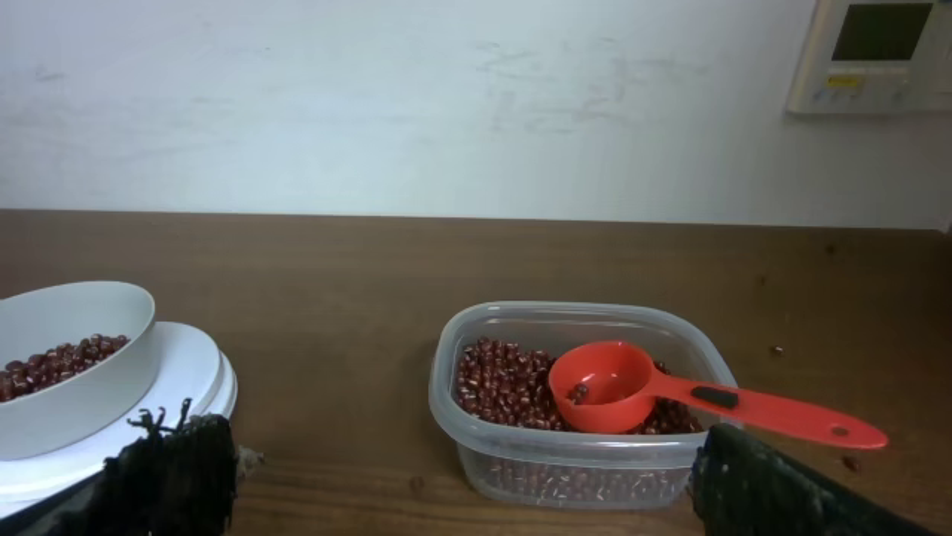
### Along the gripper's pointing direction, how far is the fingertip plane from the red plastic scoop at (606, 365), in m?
0.173 meters.

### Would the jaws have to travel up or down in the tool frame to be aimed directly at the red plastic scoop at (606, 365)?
Down.

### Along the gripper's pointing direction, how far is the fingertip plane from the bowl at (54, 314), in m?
0.200 meters.

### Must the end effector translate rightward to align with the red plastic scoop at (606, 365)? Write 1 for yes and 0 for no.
1

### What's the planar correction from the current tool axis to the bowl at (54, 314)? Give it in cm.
27.7 centimeters left; 8.9 centimeters down.

